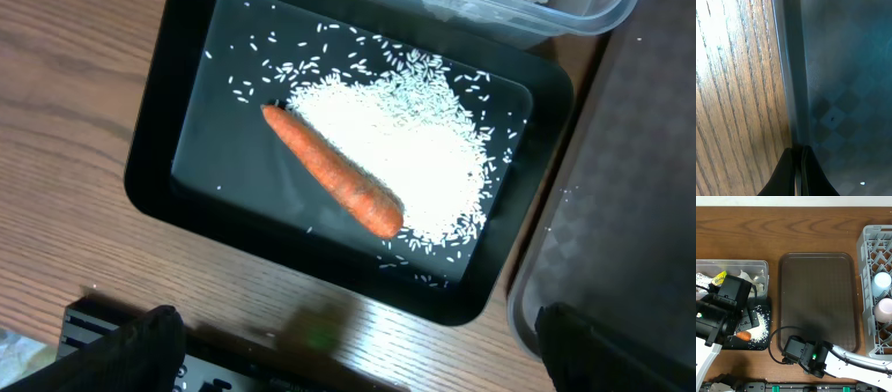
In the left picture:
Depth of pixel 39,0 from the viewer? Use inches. 11.8 in
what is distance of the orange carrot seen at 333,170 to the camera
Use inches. 10.7 in
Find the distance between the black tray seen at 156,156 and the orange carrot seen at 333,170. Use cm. 13.8 cm
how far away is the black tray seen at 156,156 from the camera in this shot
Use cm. 28.9 cm
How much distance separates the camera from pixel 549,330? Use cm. 8.8 cm
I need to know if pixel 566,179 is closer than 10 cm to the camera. no
